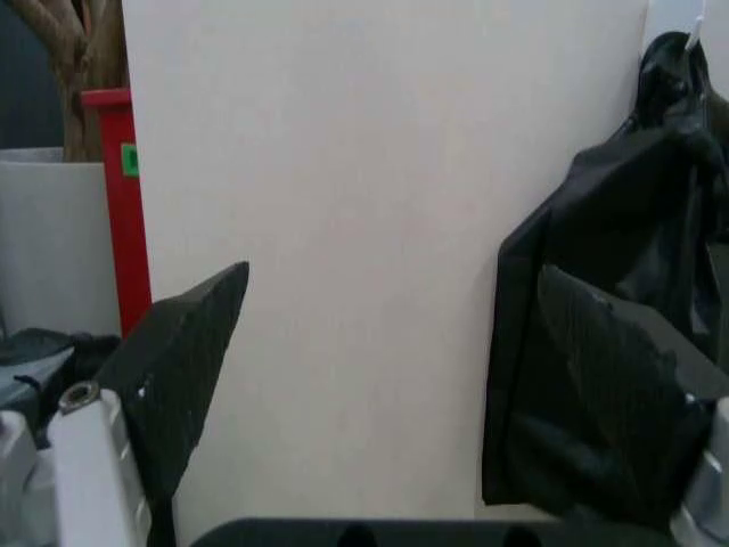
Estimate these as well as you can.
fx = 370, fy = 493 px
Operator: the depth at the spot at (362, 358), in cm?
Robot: 49.0
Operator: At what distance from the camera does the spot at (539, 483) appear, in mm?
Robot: 452
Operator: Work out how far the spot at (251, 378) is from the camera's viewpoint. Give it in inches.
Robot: 20.2
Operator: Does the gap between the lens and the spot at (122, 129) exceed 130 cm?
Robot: no
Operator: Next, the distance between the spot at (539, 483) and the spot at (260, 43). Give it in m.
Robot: 0.520
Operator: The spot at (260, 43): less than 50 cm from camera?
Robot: yes
